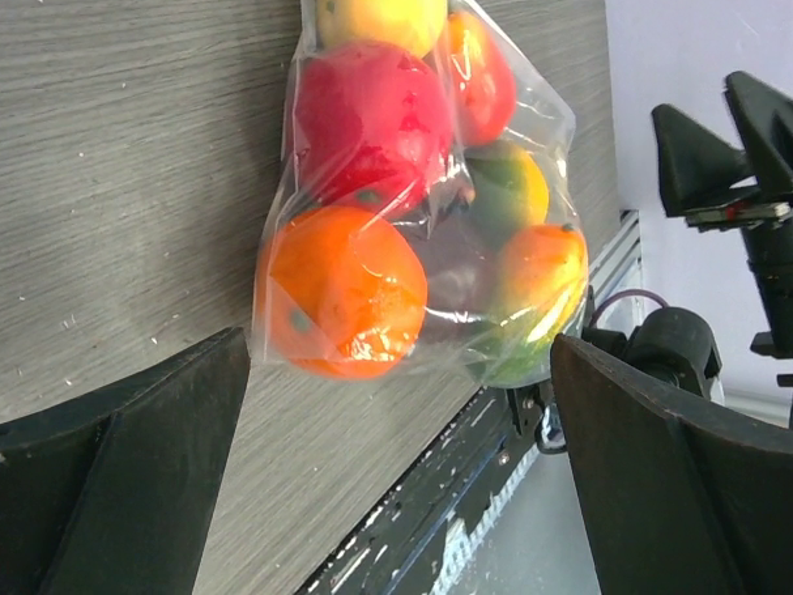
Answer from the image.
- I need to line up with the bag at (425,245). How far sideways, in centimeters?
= right by 1.1
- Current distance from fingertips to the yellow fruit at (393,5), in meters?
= 0.163
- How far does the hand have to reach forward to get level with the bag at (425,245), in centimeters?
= 8.1
